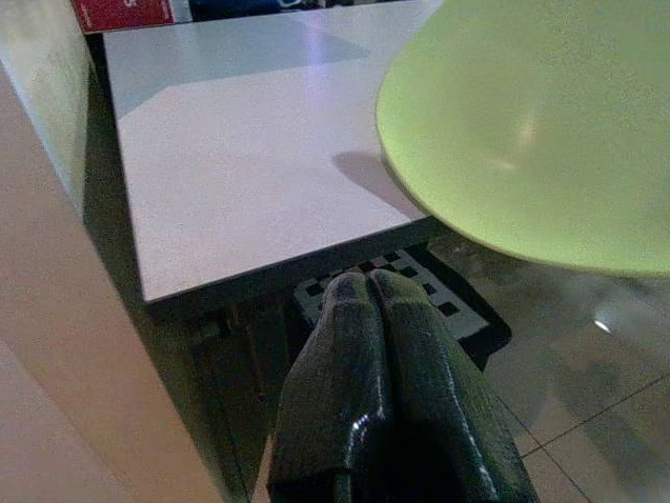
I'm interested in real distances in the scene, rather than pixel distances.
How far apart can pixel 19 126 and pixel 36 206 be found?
5.5 centimetres

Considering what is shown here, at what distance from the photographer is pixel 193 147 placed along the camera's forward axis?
30.6 centimetres

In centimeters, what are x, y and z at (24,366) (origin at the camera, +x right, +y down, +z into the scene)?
(-27.6, 10.2, 38.0)

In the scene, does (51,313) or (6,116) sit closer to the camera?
(6,116)

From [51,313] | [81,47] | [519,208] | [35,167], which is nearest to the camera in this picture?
[519,208]

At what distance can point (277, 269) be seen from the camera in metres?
0.20

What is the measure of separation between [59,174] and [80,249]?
2.32 inches

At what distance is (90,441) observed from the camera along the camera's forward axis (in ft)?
1.56

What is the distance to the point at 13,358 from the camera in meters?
0.37

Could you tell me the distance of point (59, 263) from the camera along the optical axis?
1.066 feet

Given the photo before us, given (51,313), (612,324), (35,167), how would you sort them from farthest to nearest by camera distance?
(612,324) → (51,313) → (35,167)

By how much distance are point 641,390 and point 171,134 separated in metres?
1.05

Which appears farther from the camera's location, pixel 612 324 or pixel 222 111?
pixel 612 324

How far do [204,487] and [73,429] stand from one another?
24.8cm

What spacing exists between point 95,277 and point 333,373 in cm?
34.2

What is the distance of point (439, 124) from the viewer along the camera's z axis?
0.26 m

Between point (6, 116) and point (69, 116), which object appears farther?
point (69, 116)

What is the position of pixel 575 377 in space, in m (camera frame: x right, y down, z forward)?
(0.538, 0.281, 0.946)

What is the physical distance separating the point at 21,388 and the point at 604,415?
1.00 metres

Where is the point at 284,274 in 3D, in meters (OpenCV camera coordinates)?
(-0.024, 0.011, 0.206)

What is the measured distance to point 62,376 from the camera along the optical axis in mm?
401

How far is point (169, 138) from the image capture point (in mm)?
320

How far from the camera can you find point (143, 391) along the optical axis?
45.1cm
